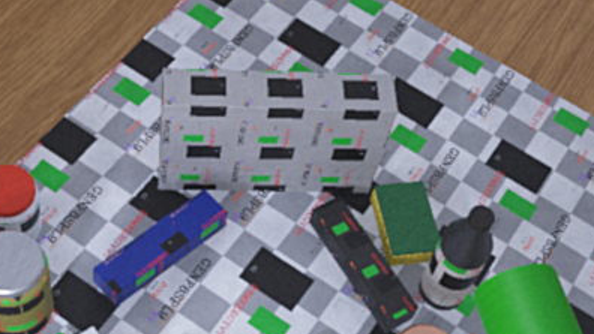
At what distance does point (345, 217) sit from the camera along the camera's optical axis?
142.6 centimetres

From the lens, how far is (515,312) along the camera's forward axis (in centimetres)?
100.2

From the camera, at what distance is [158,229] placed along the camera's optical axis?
137.9 cm

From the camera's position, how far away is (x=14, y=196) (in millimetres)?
1308

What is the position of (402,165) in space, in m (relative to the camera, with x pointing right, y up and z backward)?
(0.148, 0.002, -1.528)

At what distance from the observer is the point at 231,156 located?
4.577 ft

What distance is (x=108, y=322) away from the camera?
1345mm

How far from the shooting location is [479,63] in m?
1.645

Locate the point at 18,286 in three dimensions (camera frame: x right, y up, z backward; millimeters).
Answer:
(-311, -134, -1212)

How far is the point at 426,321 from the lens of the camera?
4.609 feet

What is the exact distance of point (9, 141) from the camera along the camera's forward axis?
2.179 meters
